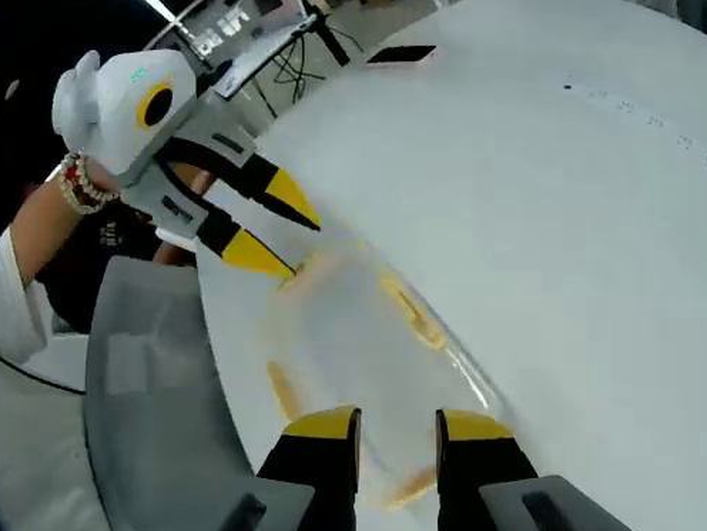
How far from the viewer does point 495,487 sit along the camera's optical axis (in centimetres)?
5.0

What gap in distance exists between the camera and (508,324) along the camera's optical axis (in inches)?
8.14

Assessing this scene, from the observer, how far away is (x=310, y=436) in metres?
0.085

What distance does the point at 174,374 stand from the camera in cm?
35.3

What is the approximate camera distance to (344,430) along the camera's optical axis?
0.090 m

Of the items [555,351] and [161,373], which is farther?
[161,373]

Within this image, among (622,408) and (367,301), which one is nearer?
(622,408)

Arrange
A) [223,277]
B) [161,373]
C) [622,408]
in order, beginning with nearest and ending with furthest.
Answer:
[622,408], [161,373], [223,277]

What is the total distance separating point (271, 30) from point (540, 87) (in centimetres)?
73.6

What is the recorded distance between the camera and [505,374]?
19.2 centimetres

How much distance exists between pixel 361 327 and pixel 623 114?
1.291ft

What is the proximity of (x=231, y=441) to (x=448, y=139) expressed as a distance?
17.97 inches

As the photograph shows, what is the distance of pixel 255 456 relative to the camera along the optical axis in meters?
0.266

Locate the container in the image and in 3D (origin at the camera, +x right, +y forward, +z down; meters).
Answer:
(354, 344), at (0.000, 0.268, 0.072)

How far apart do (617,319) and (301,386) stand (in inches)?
11.30

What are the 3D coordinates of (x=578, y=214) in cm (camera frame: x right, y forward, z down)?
(19.5, 21.0, -4.8)

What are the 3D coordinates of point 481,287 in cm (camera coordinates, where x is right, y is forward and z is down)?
(10.4, 23.1, 1.8)

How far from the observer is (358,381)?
0.250 m
